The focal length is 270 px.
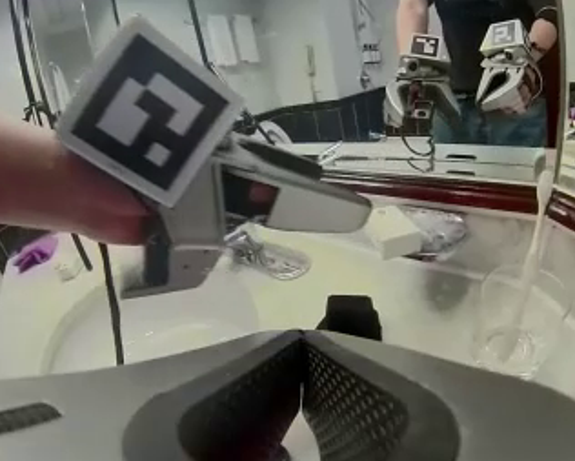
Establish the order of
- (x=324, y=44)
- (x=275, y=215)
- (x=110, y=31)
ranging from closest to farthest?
(x=275, y=215) < (x=110, y=31) < (x=324, y=44)

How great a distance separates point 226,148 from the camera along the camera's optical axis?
5.81 inches

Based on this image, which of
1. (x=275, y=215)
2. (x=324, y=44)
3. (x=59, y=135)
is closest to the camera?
(x=59, y=135)

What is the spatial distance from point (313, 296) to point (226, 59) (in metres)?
1.845

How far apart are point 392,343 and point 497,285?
0.159 metres

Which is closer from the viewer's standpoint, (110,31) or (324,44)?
(110,31)

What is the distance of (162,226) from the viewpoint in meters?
0.137

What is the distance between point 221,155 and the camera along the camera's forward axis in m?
0.135

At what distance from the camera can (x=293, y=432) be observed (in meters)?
0.227

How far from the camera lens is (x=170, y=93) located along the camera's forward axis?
0.106 meters

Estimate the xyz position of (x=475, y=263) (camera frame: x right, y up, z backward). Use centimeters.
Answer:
(24.2, -4.9, -31.3)

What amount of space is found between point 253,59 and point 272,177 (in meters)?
2.067

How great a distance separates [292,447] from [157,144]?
0.848 feet

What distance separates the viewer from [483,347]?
0.734ft

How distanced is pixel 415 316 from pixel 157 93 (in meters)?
0.331

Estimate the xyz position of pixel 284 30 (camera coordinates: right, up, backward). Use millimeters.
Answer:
(-38, 1497, -1730)

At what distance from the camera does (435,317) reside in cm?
29.3

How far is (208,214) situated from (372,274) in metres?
0.302

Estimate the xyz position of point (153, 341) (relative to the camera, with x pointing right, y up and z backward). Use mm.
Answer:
(-189, -161, -366)

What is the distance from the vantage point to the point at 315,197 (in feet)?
0.532

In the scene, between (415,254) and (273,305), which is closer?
(415,254)

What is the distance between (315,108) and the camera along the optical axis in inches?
77.44

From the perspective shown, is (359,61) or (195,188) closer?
(195,188)
